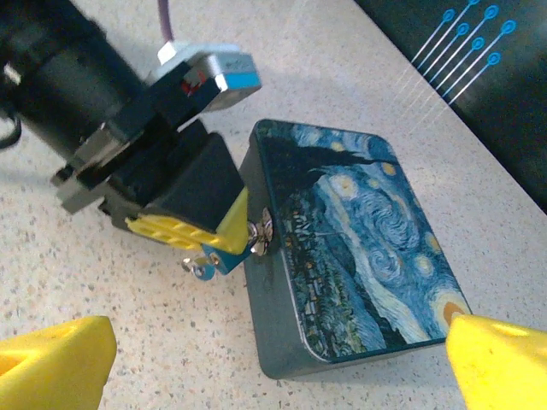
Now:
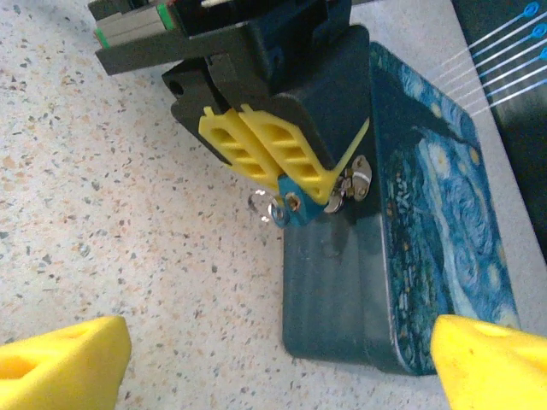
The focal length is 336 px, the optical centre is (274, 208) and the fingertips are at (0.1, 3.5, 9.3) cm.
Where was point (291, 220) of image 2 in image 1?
[215, 272]
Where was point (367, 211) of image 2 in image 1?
[275, 247]
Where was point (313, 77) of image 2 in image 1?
[168, 186]
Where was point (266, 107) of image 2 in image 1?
[149, 212]
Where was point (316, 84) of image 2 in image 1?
[171, 190]
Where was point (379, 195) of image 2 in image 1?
[279, 233]
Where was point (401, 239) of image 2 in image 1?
[303, 261]
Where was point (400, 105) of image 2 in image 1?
[294, 158]
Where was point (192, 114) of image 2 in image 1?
[123, 223]
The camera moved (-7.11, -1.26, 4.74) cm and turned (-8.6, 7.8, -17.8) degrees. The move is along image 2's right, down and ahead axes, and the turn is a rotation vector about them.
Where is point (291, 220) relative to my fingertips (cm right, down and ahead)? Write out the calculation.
Same point in image 1: (215, 272)
Lens distortion: small
With the camera's turn undone = (215, 272) rotated by (8.6, -7.8, 17.8) degrees = (159, 194)
Shift in x = 159 - 291 = -132 px
Pixels from centre = 159 - 274 = -115 px
Depth = (focal length * move right - pixels from centre * move ahead) / shift = (336 * (-7.11) - (-115) * 4.74) / (-132) = (-2388.96 - (-545.1)) / (-132) = -1843.86 / (-132) = 14.0 cm
Right of the camera = (x - centre x) * depth / focal length = (291 - 274) * 14.0 / 336 = 0.7 cm
Down from the camera = (y - centre y) * depth / focal length = (220 - 208) * 14.0 / 336 = 0.5 cm
Offset = (right, down, depth) - fingertips = (0.7, 0.5, 14.0) - (0.1, 3.5, 9.3) = (0.6, -3.0, 4.7) cm
Between the fingers? no
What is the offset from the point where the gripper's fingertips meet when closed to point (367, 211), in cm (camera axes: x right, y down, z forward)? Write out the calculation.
Same point in image 1: (275, 247)
Lens distortion: small
With the camera's turn undone = (275, 247) rotated by (8.6, -7.8, 17.8) degrees = (225, 189)
Shift in x = 225 - 367 = -142 px
Pixels from centre = 225 - 274 = -49 px
Depth = (focal length * move right - pixels from centre * move ahead) / shift = (336 * (-7.11) - (-49) * 4.74) / (-142) = (-2388.96 - (-232.26)) / (-142) = -2156.7 / (-142) = 15.2 cm
Right of the camera = (x - centre x) * depth / focal length = (367 - 274) * 15.2 / 336 = 4.2 cm
Down from the camera = (y - centre y) * depth / focal length = (211 - 208) * 15.2 / 336 = 0.1 cm
Offset = (right, down, depth) - fingertips = (4.2, 0.1, 15.2) - (0.1, 3.5, 9.3) = (4.1, -3.4, 5.9) cm
Between the fingers? no
